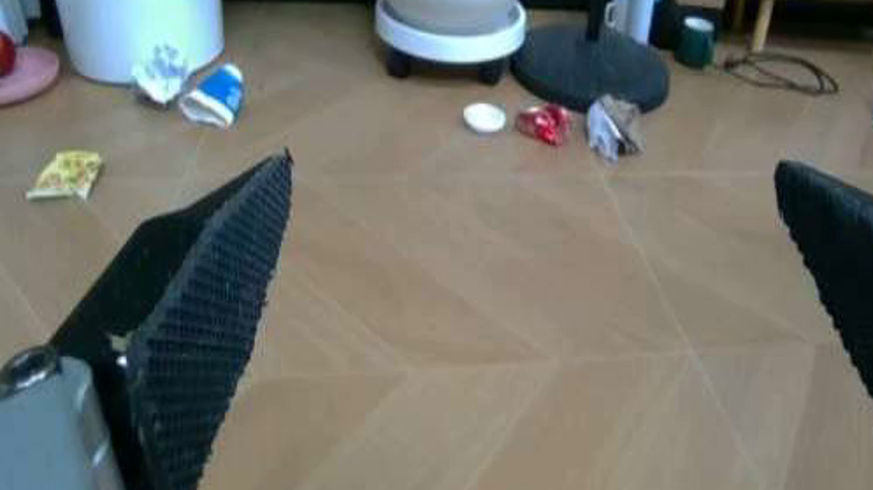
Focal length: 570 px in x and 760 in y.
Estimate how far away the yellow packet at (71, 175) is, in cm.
95.3
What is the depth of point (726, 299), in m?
0.913
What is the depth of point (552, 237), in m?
0.996
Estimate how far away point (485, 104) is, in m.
1.300
